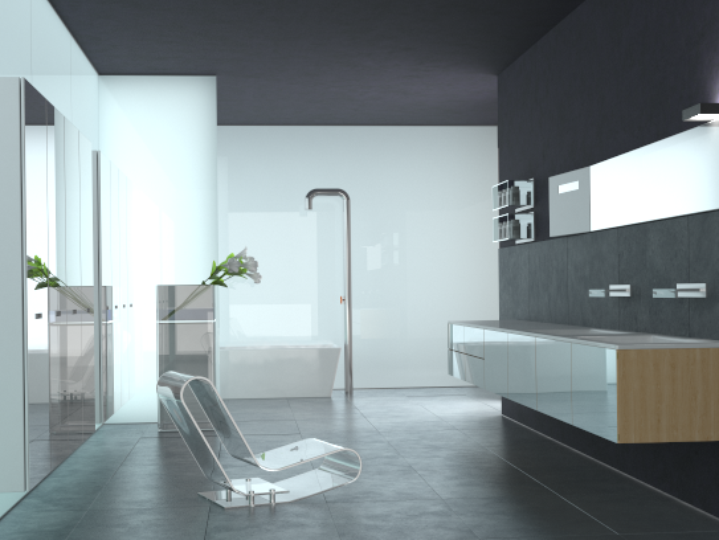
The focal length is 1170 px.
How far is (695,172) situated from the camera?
286 inches

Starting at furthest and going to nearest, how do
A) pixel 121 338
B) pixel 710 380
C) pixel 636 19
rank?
pixel 121 338 > pixel 636 19 > pixel 710 380

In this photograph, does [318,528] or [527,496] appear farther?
[527,496]

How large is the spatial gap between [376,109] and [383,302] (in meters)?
2.94

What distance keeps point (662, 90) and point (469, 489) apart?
10.0 feet

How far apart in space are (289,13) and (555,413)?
14.1 ft

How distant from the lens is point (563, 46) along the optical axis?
10412 mm

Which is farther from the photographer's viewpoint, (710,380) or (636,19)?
(636,19)

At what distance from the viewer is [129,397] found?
11.6m

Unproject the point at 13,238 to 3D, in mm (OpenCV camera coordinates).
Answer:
(-1842, -165, 6272)

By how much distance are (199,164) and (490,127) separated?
5656 millimetres

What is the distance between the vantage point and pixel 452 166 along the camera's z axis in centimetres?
1696

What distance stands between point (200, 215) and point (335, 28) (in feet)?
10.0

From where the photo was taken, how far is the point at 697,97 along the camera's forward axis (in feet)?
24.1

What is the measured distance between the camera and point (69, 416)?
769 centimetres

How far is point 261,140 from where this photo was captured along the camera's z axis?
16702 mm

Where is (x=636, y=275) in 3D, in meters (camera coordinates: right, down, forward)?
(2.00, 0.04, 8.46)

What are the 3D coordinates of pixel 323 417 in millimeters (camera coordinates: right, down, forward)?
(-398, 1646, 13055)

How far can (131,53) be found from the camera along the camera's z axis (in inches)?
460

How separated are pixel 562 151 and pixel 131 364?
479 centimetres

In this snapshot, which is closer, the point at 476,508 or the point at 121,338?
the point at 476,508

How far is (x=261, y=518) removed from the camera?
7.28 m

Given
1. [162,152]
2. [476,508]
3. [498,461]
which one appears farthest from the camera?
[162,152]
